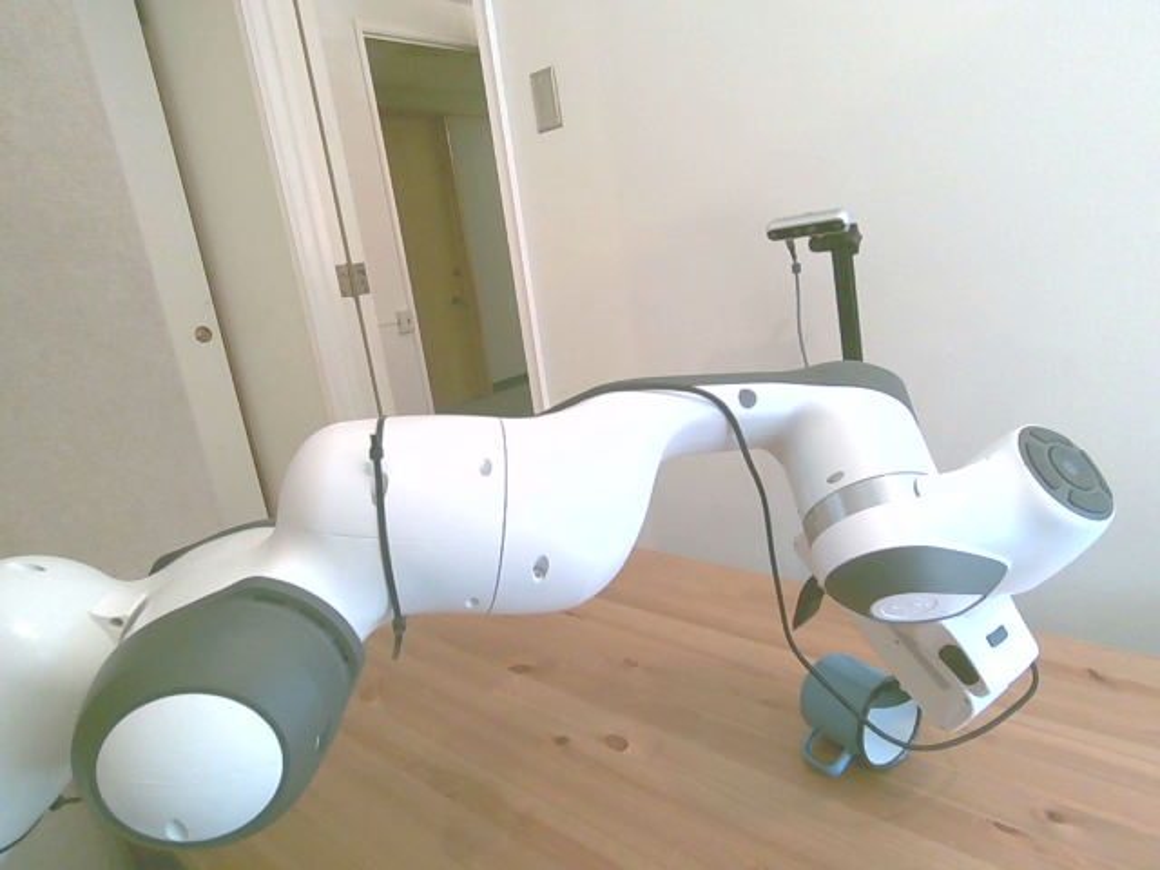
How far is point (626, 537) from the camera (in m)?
0.375
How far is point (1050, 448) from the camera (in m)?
0.432
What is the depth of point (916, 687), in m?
0.586
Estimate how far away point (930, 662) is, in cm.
56.7
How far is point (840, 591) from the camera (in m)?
0.448
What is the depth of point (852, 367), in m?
0.493
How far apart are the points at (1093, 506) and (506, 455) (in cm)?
33.7
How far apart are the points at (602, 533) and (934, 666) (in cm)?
35.8
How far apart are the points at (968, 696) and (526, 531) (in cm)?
38.9
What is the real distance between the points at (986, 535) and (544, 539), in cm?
26.6
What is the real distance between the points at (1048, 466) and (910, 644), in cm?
21.8
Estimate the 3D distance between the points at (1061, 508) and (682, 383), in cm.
22.8
